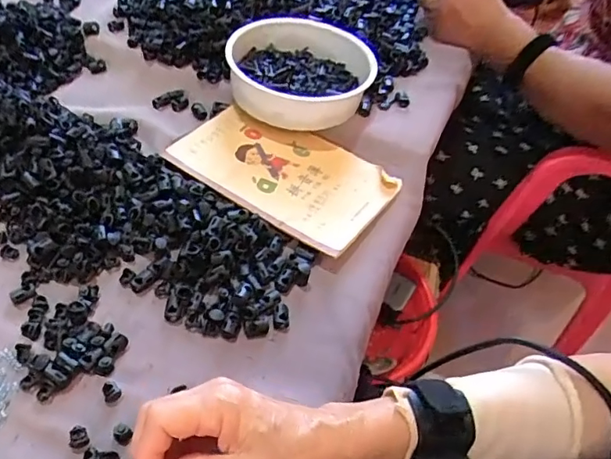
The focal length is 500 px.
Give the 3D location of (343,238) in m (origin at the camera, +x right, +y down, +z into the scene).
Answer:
(0.032, 0.011, 0.477)

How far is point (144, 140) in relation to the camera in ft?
1.731

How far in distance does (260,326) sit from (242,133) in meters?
0.244

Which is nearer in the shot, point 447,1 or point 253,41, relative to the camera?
point 253,41

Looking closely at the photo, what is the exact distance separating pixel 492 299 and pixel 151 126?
121.7cm

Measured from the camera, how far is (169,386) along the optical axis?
1.145ft

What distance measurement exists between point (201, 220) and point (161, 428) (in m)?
0.230

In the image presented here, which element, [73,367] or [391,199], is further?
[391,199]

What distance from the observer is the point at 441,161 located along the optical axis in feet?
2.567

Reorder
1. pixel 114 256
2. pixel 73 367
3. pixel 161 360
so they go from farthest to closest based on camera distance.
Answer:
pixel 114 256 > pixel 161 360 > pixel 73 367

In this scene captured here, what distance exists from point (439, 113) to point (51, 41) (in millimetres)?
470

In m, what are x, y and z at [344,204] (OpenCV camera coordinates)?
(0.034, -0.022, 0.508)

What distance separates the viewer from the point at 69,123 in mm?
468

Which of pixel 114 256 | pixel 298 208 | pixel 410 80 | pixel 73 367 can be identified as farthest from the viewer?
pixel 410 80

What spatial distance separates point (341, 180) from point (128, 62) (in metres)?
0.307

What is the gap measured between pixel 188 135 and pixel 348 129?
0.576ft

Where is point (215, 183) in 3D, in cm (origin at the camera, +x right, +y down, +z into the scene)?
(-9.1, -4.3, 48.6)

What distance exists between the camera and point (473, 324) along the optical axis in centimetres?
152.0

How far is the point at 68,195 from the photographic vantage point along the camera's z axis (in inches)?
16.70

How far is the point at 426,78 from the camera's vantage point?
703mm

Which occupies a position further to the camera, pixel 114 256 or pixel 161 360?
pixel 114 256

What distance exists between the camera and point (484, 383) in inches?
13.19

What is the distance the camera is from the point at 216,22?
2.068ft
